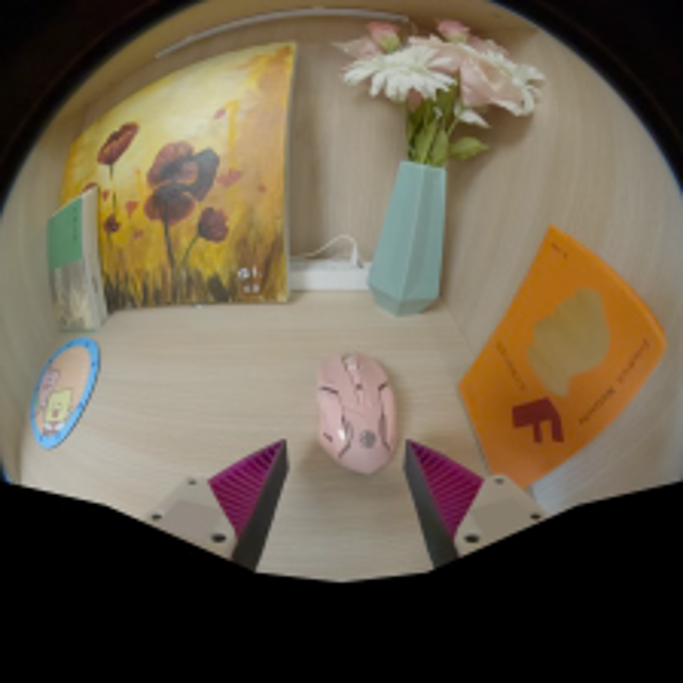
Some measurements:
Depth of the pink mouse from the viewer in cm? -> 20.7 centimetres
How wide does the pink mouse measure in cm? -> 5.9 centimetres
Give the depth of the flower painting @ [187, 169] relative to the camera. (Unit: cm) -> 24.1 centimetres
